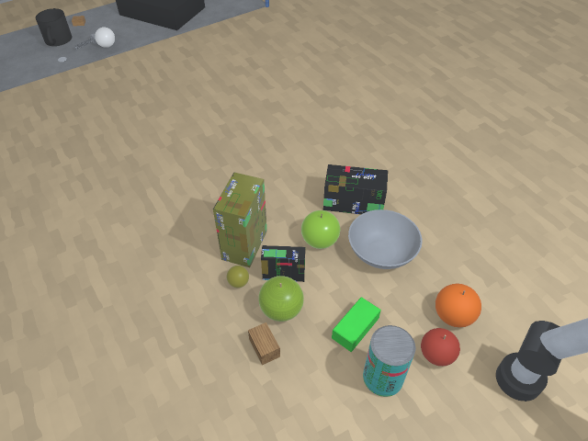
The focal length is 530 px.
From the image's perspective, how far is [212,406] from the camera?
0.851m

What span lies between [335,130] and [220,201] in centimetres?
47.3

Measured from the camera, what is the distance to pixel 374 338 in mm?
798

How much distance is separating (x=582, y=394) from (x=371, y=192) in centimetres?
49.4

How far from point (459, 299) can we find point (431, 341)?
9.0 cm

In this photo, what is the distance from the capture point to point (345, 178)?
108.1 cm

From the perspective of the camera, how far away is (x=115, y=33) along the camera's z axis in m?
1.596

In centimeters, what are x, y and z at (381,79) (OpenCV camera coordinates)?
(23.6, -38.1, 143.9)

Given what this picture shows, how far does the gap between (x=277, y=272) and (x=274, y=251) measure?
0.154 ft

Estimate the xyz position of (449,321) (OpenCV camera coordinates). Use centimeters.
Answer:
(26.6, 17.2, 91.7)

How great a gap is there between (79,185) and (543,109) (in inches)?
44.91

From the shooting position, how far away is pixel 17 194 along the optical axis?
116.1 cm

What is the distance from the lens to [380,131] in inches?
51.06

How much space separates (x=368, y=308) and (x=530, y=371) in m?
0.265

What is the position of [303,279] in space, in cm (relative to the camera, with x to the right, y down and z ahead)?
(1.8, 11.3, 100.4)

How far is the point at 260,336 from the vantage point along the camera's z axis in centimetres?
89.6

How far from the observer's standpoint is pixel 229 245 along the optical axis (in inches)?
39.22

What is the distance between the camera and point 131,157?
1239 mm
